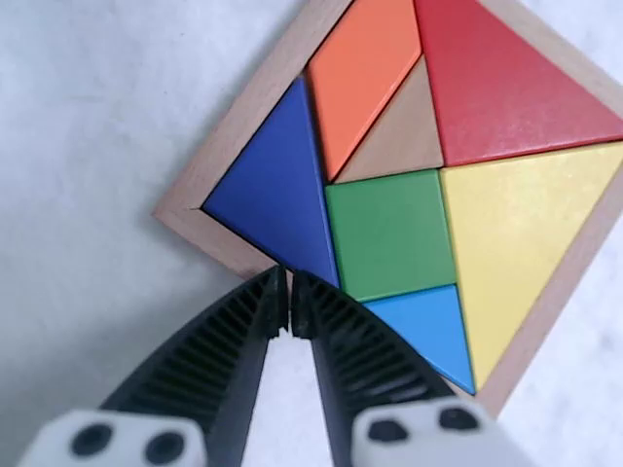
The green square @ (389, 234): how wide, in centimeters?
3.4 centimeters.
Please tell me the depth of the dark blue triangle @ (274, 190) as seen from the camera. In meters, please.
0.127 meters.
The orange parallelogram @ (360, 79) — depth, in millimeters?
128 millimeters.
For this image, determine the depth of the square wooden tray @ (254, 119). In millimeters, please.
127 millimeters.
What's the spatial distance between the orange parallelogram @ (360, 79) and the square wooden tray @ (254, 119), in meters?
0.033 meters.
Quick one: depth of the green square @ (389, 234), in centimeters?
12.9 centimeters.
